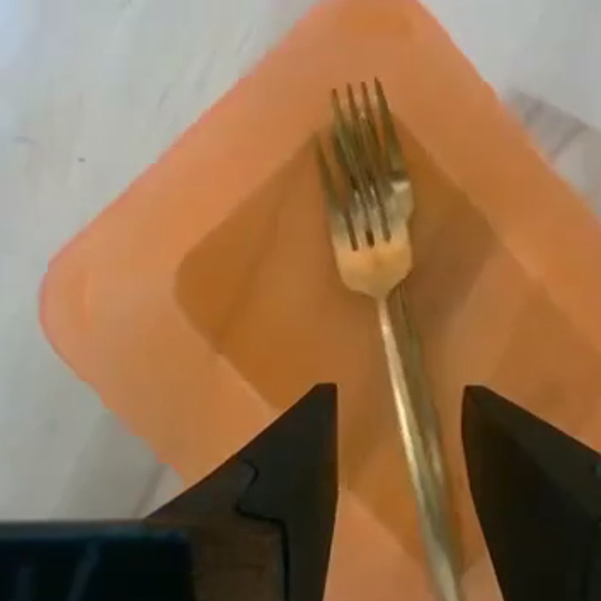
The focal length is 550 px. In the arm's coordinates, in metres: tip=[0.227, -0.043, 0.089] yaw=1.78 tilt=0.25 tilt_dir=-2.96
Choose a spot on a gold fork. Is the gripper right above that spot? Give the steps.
Gold fork: pixel (378, 280)
Where the gripper would land: (378, 336)
Error right in the image ≈ 0.000 m
Error up in the image ≈ 0.021 m
Image right, in the arm's axes = (cos(yaw), sin(yaw)) = (cos(1.78), sin(1.78)) = (-0.208, 0.978)
Image up, in the arm's axes = (-sin(yaw), cos(yaw)) = (-0.978, -0.208)
Move = error right × image right + error up × image up = 0.000 × (-0.208, 0.978) + 0.021 × (-0.978, -0.208) = (-0.021, -0.004) m
New position = tip + move = (0.227, -0.043) + (-0.021, -0.004) = (0.206, -0.047) m
Length of the move = √((-0.021)² + (-0.004)²) = 0.021 m
Lined up (within 0.02 m)? 0.021 ≥ 0.02, so no
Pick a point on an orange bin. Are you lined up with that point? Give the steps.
Orange bin: pixel (228, 291)
Where the gripper would land: (378, 336)
Error right in the image ≈ -0.056 m
Error up in the image ≈ 0.017 m
Image right, in the arm's axes = (cos(yaw), sin(yaw)) = (cos(1.78), sin(1.78)) = (-0.208, 0.978)
Image up, in the arm's axes = (-sin(yaw), cos(yaw)) = (-0.978, -0.208)
Move = error right × image right + error up × image up = -0.056 × (-0.208, 0.978) + 0.017 × (-0.978, -0.208) = (-0.005, -0.058) m
New position = tip + move = (0.227, -0.043) + (-0.005, -0.058) = (0.222, -0.101) m
Length of the move = √((-0.005)² + (-0.058)²) = 0.058 m
Lined up (within 0.02 m)? 0.058 ≥ 0.02, so no
